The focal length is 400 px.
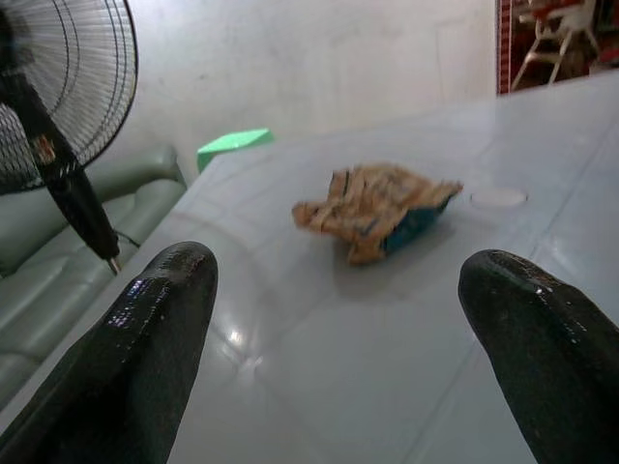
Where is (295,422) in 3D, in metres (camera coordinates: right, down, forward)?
(-0.008, 0.098, 0.200)

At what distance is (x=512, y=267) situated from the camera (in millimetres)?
86

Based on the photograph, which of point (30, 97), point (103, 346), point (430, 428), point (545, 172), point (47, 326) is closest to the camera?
point (103, 346)

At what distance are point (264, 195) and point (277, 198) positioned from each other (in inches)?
1.09

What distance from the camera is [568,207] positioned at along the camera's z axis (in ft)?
1.054

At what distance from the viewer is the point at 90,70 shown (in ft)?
1.809

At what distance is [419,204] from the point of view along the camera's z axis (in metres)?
0.329

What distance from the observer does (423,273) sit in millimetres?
287

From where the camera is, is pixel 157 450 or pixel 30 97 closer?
pixel 157 450

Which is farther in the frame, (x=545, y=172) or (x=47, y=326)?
(x=47, y=326)

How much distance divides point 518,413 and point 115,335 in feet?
0.258

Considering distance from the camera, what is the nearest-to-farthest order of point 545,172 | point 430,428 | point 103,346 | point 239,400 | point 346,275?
point 103,346 → point 430,428 → point 239,400 → point 346,275 → point 545,172

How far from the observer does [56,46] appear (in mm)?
540

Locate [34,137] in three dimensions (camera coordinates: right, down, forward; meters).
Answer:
(-0.427, -0.146, 0.601)

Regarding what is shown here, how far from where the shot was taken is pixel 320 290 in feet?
0.976

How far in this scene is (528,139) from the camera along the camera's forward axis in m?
0.480

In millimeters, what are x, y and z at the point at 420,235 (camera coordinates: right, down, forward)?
(93, 3, 335)

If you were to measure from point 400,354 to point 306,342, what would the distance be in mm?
61

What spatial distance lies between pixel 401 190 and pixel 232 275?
0.550 feet

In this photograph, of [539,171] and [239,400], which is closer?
[239,400]

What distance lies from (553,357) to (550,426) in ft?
0.043

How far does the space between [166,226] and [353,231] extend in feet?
0.922

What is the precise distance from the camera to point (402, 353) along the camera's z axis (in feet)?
0.735
